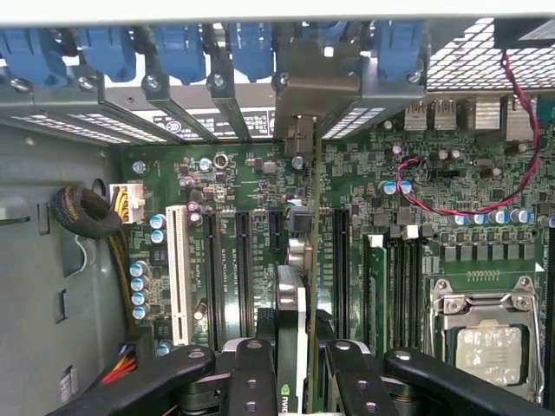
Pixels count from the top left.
Give me the range from the camera to the spot at pixel (180, 328). Round it.
Answer: Estimated at 21 cm.
What is the true 3D distance from the spot at pixel (180, 328) to the spot at pixel (197, 42)? Round it.
Answer: I get 17 cm.
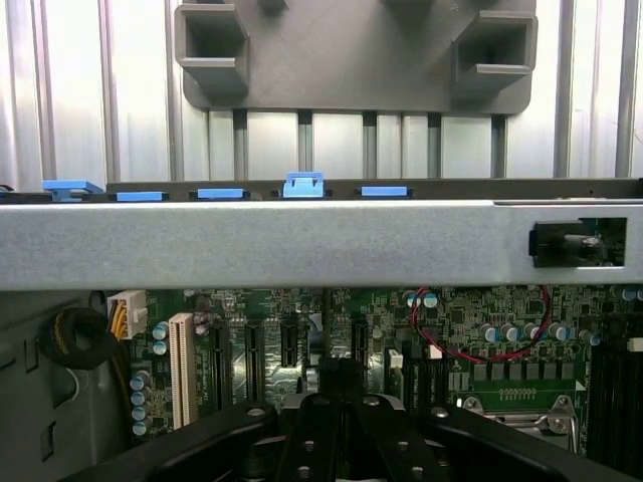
Give me the range from the camera to the spot at pixel (159, 243). Round it.
Answer: Estimated at 8 cm.
What is the true 3D distance from the spot at pixel (478, 221) to the spot at pixel (366, 339)? Round it.
Answer: I get 16 cm.
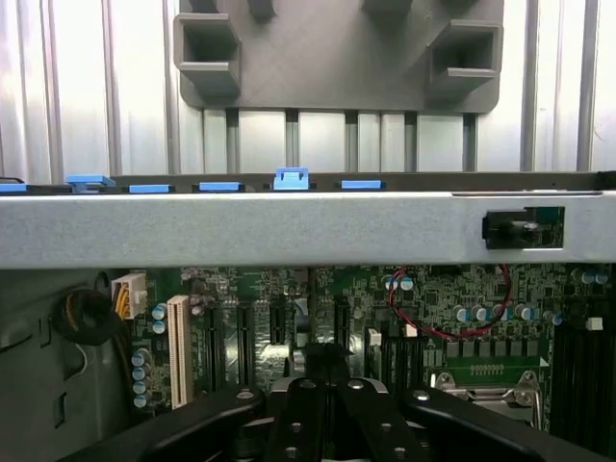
Give me the range from the camera to the spot at pixel (215, 338). Round it.
Answer: Estimated at 24 cm.
What is the true 3D distance from the spot at pixel (418, 312) to the spot at pixel (215, 338)? Round it.
Answer: I get 13 cm.
